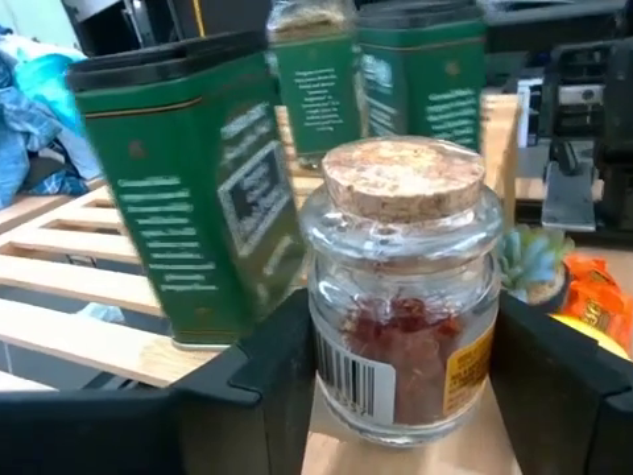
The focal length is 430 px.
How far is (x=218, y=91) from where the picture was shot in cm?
9.9

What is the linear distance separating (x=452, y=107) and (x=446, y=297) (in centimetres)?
10.0

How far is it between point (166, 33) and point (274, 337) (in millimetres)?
3997

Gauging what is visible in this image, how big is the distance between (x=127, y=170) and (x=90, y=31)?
440.7cm

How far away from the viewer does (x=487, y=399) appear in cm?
29.2

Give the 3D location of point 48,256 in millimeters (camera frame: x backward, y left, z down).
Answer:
(-213, 127, 9)

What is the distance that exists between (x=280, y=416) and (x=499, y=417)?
10.30 inches

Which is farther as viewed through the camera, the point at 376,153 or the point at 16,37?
the point at 16,37

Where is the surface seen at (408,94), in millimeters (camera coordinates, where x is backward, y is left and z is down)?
(-152, -33, -52)

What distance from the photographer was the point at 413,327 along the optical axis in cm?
7.5

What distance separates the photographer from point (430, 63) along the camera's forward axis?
5.80 inches

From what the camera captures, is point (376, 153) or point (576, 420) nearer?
point (576, 420)

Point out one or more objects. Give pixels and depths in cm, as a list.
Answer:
- dark green-labelled tin (186, 198): 9.8 cm
- cork lid (404, 180): 7.7 cm

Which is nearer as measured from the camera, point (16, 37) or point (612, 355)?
point (612, 355)

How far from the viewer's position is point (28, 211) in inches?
34.58

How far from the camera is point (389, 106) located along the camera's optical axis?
17.2cm

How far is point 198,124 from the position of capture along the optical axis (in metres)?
0.09

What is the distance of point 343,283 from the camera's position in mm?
80
